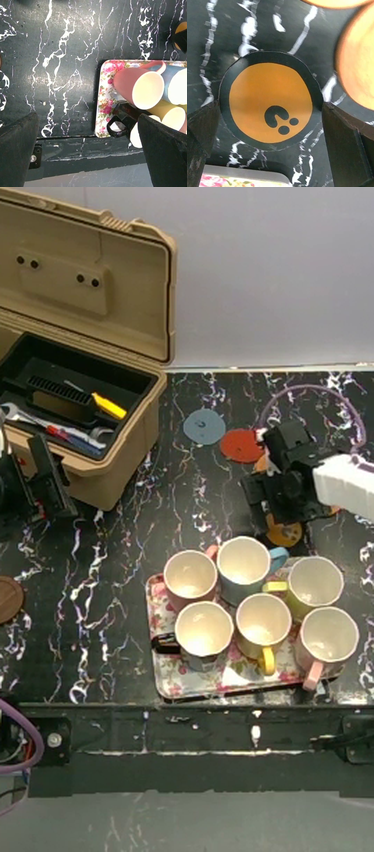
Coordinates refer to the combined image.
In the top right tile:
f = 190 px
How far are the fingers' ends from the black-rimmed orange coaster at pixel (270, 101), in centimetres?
approx 0.4 cm

